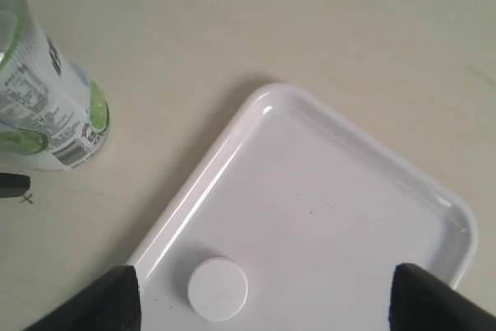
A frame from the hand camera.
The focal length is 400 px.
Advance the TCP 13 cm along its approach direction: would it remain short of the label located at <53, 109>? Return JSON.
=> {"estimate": false}
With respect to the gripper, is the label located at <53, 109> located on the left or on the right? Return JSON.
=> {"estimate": "left"}
